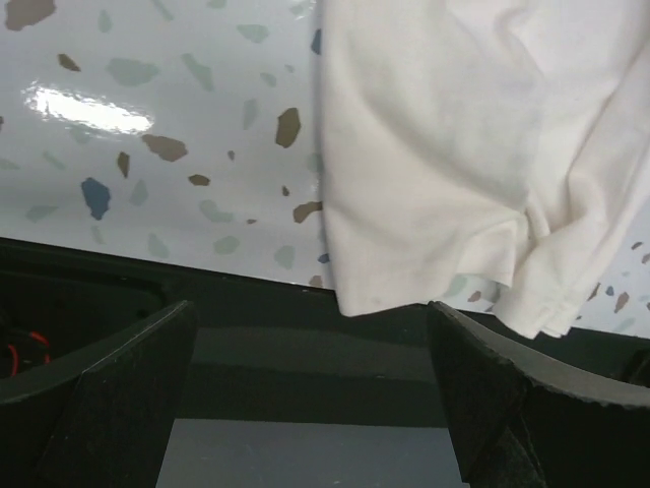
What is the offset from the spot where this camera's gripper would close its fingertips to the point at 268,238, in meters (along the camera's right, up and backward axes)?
(-0.028, 0.030, -0.081)

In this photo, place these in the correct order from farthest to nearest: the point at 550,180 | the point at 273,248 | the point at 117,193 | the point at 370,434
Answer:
the point at 370,434 → the point at 550,180 → the point at 273,248 → the point at 117,193

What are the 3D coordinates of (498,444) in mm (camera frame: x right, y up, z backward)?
(38, -45, -89)

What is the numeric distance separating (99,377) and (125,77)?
147mm

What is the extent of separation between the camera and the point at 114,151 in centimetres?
19.0

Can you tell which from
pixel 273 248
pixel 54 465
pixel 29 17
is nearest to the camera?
pixel 54 465

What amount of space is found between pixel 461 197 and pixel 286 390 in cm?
17.5

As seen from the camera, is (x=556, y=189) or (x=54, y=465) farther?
(x=556, y=189)

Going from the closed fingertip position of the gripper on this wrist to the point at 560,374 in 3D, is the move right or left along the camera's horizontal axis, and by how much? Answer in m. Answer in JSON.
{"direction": "right", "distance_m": 0.055}

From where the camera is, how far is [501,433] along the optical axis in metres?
0.087

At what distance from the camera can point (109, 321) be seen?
22.0cm

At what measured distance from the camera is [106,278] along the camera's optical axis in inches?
8.46

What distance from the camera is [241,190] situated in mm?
213

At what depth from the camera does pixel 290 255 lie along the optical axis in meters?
0.237

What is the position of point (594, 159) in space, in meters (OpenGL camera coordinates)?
(0.174, 0.058, -0.259)

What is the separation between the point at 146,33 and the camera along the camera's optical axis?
17.3cm

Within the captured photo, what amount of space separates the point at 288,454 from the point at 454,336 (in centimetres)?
24.1

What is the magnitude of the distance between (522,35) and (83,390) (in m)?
0.250

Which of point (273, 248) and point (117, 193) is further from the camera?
point (273, 248)

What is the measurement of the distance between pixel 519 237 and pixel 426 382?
0.130 meters

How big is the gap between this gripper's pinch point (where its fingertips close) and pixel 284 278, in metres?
0.097

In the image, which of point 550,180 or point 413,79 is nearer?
point 413,79

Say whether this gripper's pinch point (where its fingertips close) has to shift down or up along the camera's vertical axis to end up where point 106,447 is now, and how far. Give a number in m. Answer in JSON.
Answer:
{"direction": "down", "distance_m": 0.021}

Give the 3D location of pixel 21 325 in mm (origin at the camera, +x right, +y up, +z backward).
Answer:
(-165, -42, -209)

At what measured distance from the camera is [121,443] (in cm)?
9.5

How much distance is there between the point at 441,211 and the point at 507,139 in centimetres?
5.8

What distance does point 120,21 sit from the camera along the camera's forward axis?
169mm
